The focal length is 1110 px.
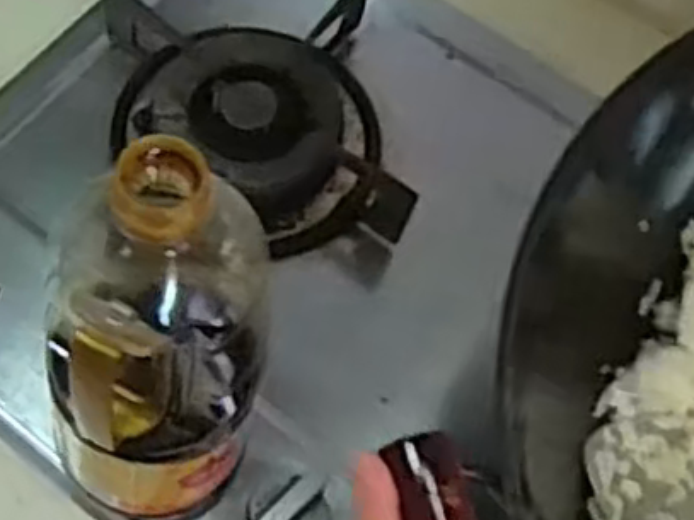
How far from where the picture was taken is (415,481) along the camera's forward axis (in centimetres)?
40.6

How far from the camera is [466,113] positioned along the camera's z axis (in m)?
0.785

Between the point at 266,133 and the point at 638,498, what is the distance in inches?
11.99

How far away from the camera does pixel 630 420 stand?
1.836 feet

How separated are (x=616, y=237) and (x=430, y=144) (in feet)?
0.805

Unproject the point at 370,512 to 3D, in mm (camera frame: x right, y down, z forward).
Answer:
(7, 86, 384)

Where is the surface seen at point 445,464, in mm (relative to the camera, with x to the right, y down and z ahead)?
(33, 72, 403)

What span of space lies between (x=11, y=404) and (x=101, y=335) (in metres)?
0.240

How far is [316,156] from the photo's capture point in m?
0.713

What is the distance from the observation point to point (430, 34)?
30.81 inches

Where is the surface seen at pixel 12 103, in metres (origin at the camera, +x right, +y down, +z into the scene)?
(-0.218, -0.104, 0.713)

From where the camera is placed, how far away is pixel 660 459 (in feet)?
1.823

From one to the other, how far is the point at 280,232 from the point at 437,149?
145mm

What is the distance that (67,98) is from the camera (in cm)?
71.7

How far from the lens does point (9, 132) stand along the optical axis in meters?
0.695

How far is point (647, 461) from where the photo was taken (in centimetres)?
55.2
